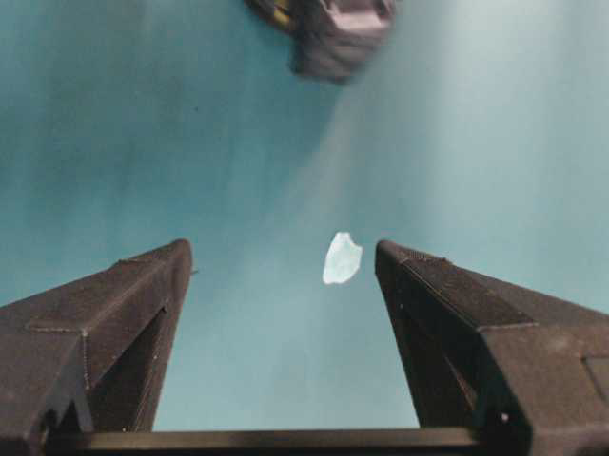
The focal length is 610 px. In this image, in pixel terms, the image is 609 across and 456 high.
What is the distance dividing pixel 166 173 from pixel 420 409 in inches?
4.43

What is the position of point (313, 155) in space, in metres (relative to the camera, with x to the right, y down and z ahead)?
(0.007, -0.023, 0.205)

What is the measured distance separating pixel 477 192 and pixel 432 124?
0.028 meters

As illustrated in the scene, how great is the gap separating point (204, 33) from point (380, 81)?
0.206 ft

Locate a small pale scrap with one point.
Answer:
(343, 257)

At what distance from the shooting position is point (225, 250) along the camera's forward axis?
0.199 metres

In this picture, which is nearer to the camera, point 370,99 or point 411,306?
point 411,306

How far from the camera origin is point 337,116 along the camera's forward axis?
207mm

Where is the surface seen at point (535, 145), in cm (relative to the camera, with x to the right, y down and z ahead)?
(8.4, -2.7, 20.9)

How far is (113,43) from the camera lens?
20.4 cm

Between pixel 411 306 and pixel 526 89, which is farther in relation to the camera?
pixel 526 89

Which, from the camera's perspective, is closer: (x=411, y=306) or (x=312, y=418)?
(x=411, y=306)

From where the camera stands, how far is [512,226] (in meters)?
0.205

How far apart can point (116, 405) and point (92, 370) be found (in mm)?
34

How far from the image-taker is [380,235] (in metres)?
0.202

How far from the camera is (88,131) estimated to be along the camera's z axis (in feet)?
0.657

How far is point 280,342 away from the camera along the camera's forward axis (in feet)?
0.641

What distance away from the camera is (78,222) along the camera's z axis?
0.195 metres
